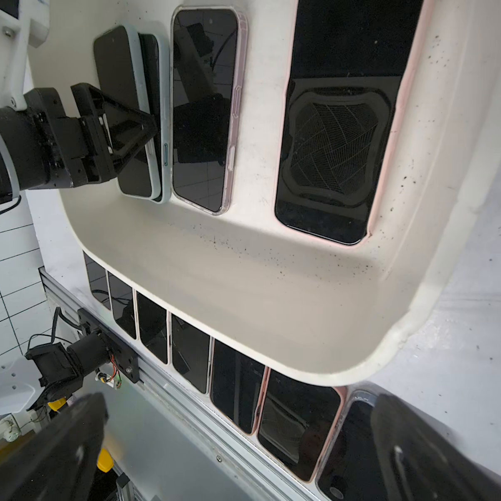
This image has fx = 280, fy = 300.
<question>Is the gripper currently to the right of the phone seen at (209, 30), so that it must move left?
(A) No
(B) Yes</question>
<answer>(B) Yes</answer>
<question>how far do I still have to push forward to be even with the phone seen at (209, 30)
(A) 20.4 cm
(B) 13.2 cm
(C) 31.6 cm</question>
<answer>(A) 20.4 cm</answer>
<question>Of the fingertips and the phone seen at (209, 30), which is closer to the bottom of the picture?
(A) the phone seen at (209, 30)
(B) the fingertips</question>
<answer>(B) the fingertips</answer>
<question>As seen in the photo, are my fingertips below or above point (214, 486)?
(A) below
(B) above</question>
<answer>(B) above</answer>
